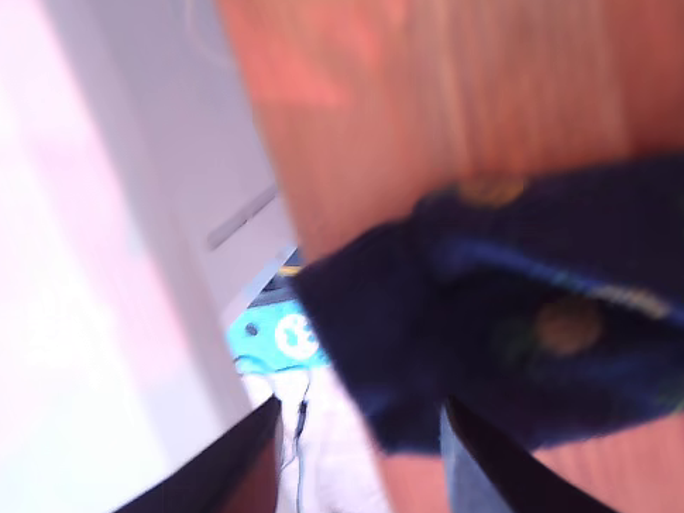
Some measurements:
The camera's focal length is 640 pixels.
i need the depth for pixel 30,410 20.1 centimeters
i need the depth for pixel 460,188 15.2 centimeters
i need the depth for pixel 79,234 17.9 centimeters
